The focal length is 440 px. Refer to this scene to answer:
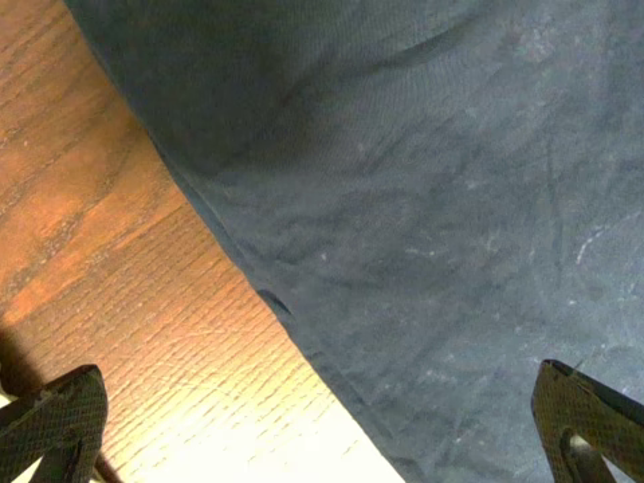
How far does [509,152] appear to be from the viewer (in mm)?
214

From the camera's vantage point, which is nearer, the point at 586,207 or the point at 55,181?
the point at 55,181

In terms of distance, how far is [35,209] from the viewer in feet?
0.611

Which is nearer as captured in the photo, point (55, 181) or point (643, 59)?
point (55, 181)

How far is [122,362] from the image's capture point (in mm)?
194

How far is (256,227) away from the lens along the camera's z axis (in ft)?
0.652

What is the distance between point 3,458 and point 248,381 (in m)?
0.141

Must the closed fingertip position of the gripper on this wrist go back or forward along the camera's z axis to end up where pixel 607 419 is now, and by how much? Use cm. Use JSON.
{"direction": "back", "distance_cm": 2.1}

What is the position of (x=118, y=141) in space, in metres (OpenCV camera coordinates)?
(-0.091, -0.045, 0.192)

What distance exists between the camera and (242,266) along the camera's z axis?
200 mm

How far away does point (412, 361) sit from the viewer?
21.3cm

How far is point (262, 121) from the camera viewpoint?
0.197 m

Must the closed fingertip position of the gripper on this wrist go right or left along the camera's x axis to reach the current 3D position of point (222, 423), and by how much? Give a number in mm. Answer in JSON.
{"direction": "left", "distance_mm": 45}

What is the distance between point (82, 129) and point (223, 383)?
0.428 ft

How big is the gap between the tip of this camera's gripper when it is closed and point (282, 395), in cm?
11.9

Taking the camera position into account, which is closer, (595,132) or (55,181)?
(55,181)

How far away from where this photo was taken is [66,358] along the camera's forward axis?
0.190 meters

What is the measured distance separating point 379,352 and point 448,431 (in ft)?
0.182

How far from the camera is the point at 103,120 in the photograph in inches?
7.50

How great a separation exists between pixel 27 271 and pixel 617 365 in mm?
292

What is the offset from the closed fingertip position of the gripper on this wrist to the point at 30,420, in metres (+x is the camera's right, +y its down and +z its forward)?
(-0.047, -0.004, -0.023)

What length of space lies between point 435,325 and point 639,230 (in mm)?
118

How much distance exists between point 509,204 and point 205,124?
15.0cm

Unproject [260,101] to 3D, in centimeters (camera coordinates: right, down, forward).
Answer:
(-2.8, -6.4, 19.6)

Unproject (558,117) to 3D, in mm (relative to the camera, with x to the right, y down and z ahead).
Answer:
(118, -62, 216)
